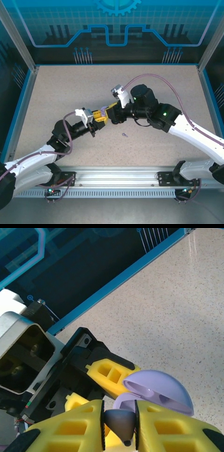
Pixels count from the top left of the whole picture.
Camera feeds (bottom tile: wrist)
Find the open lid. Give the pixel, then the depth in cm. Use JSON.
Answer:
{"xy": [161, 389], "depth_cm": 10.8}

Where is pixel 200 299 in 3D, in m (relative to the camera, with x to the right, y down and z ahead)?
(0.237, -0.108, 0.481)

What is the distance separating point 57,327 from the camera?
2.293ft

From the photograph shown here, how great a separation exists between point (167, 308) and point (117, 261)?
0.990ft

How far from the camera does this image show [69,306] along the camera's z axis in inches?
27.64

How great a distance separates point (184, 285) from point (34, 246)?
45.4cm

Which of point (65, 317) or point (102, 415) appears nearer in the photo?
point (102, 415)

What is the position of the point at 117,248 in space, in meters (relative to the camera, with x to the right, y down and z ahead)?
(0.020, -0.330, 0.658)

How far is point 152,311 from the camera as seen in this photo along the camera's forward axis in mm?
529

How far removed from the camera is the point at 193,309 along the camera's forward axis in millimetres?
473

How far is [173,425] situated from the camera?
69 mm

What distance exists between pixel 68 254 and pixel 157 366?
450 millimetres

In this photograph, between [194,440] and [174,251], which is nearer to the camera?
[194,440]

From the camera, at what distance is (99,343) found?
0.641ft

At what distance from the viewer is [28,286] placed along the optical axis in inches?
23.31

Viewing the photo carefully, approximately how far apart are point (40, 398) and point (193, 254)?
645 millimetres

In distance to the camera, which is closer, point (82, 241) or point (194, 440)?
point (194, 440)

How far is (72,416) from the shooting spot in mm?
72
